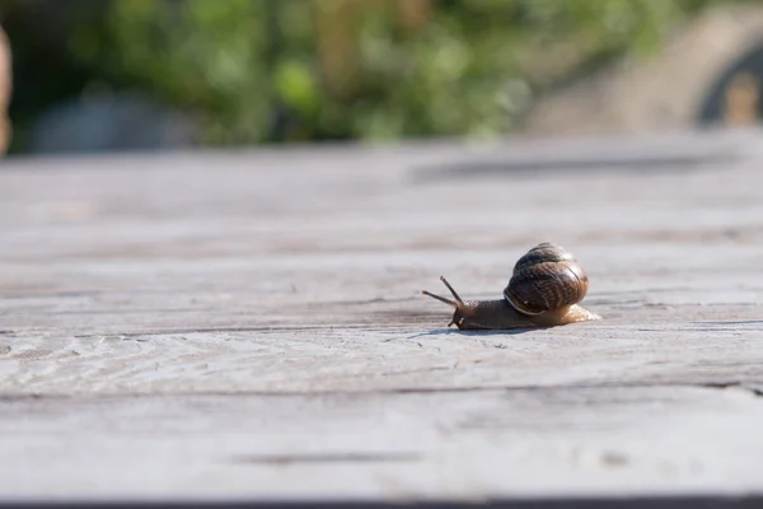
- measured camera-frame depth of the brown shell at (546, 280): 369 mm
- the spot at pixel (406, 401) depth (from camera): 302 mm
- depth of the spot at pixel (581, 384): 306 mm
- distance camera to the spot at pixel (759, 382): 306 mm
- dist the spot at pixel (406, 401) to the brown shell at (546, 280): 78 mm
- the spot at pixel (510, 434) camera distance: 283 mm
